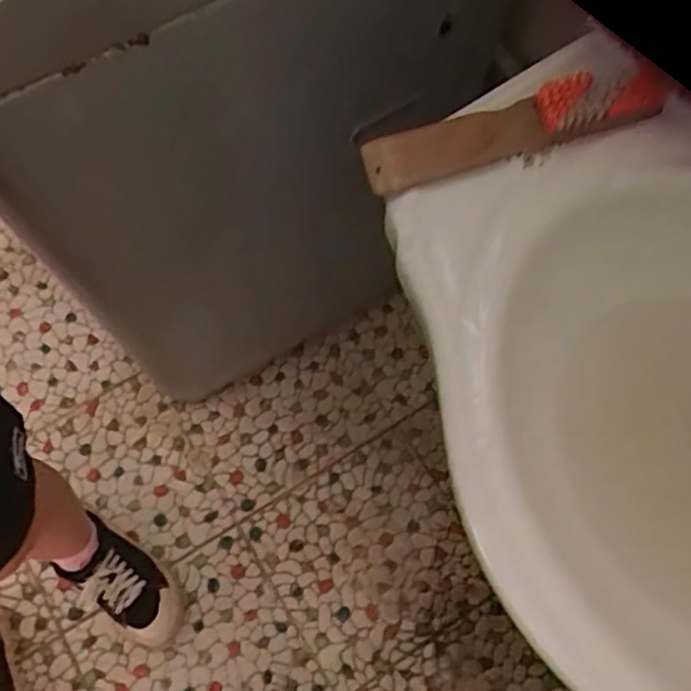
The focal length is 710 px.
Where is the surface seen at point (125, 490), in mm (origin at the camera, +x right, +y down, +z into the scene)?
(-347, 228, 1119)

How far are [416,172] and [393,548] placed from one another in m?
0.761

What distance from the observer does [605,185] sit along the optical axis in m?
0.479

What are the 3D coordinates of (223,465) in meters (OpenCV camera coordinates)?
(-0.194, 0.190, 1.126)

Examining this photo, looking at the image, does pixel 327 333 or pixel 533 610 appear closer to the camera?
pixel 533 610

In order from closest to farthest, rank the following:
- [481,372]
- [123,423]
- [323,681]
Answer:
[481,372]
[323,681]
[123,423]

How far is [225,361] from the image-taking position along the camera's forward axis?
3.319ft

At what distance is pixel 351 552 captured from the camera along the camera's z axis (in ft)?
3.568

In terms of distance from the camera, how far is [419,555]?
1.084 metres

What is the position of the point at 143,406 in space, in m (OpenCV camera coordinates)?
(-0.329, 0.099, 1.154)

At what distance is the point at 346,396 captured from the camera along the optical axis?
116.0 cm

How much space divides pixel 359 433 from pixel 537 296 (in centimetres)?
70.1

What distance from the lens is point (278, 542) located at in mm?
1091

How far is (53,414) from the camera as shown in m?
1.148

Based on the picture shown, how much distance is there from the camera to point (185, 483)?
3.673ft

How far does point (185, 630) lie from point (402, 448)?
1.401 ft

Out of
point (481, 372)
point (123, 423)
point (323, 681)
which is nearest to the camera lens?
point (481, 372)

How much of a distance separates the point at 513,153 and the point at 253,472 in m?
0.771

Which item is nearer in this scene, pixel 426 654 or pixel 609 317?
pixel 609 317

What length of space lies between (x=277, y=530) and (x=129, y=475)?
0.252m

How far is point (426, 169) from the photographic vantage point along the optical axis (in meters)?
0.463

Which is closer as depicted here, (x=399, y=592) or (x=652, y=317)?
(x=652, y=317)

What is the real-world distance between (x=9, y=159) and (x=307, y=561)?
70.4 centimetres
